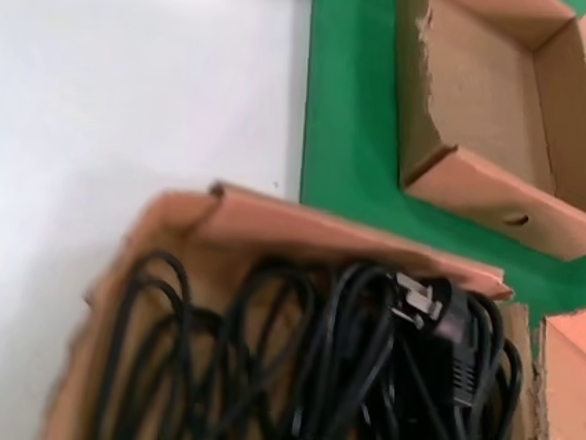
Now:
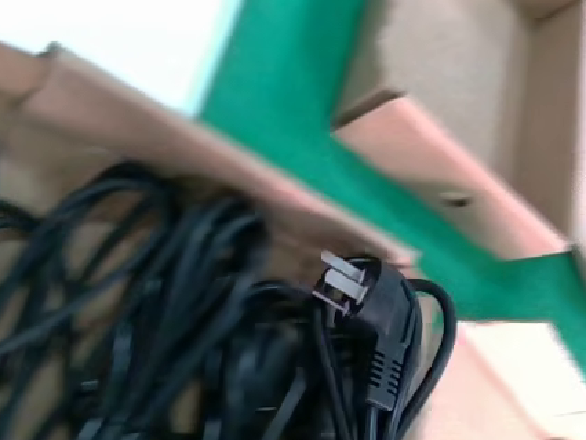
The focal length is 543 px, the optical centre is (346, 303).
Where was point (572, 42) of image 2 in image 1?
[574, 59]
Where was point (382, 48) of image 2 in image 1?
[431, 115]
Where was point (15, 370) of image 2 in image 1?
[230, 432]
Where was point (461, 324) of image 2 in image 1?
[549, 319]
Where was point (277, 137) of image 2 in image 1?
[362, 206]
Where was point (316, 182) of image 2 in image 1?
[401, 235]
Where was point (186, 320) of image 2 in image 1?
[349, 366]
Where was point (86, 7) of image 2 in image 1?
[204, 147]
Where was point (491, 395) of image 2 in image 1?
out of view
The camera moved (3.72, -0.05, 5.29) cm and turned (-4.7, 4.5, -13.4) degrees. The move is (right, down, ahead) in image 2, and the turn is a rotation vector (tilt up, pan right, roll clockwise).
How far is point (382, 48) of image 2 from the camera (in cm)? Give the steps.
Same point in image 1: (431, 115)
Lens distortion: small
Corrected for the turn = (431, 115) rotated by (4.7, -4.5, 13.4) degrees = (437, 87)
Disparity in x = 437 − 382 = 55 px
Pixels from centre = 437 − 346 = 91 px
Depth = (focal length × move right − pixels from centre × move ahead) / disparity = (543 × 3.72 − 91 × 5.29) / 55 = (2019.96 − 481.39) / 55 = 1538.57 / 55 = 28.0 cm
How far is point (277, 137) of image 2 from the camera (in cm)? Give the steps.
Same point in image 1: (362, 206)
Lens distortion: small
Corrected for the turn = (362, 206) rotated by (4.7, -4.5, 13.4) degrees = (347, 161)
Disparity in x = 347 − 277 = 70 px
Pixels from centre = 347 − 346 = 1 px
Depth = (focal length × move right − pixels from centre × move ahead) / disparity = (543 × 3.72 − 1 × 5.29) / 70 = (2019.96 − 5.29) / 70 = 2014.67 / 70 = 28.8 cm
